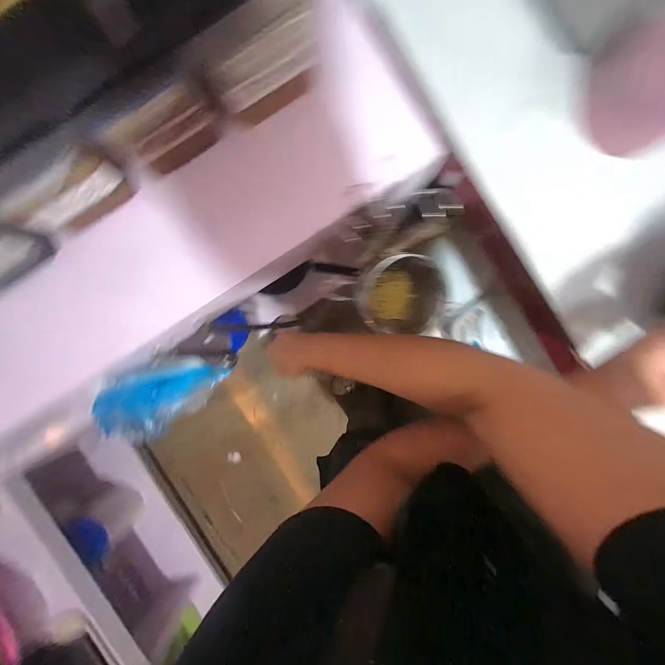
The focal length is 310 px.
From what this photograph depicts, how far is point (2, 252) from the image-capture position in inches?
13.72

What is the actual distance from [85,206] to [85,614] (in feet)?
3.440

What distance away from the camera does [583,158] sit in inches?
15.23

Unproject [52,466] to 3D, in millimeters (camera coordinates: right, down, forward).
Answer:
(-879, 422, 963)

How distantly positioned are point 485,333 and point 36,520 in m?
1.259

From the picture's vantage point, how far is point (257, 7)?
296mm

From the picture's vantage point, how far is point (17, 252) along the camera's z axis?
1.200ft

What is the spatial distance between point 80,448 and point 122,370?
795 millimetres

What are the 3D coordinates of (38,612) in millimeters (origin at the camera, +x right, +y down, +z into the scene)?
(-746, 710, 777)

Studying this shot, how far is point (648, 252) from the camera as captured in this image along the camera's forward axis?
35.8 cm

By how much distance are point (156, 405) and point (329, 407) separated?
79.6cm

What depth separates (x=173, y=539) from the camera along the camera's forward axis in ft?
4.061

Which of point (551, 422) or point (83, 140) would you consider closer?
point (551, 422)

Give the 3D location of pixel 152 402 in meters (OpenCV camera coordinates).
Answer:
(-0.299, 0.115, 0.508)

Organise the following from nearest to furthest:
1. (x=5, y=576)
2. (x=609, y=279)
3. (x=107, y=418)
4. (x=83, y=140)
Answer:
(x=83, y=140) < (x=609, y=279) < (x=107, y=418) < (x=5, y=576)

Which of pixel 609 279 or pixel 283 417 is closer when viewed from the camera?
pixel 609 279

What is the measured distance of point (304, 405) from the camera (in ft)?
4.077

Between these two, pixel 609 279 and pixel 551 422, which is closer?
pixel 551 422

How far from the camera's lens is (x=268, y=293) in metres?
1.136

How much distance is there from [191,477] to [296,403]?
544 mm

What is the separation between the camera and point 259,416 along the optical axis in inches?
49.83

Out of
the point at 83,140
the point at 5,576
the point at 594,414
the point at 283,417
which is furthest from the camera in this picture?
the point at 283,417

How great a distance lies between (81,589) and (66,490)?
0.342 m
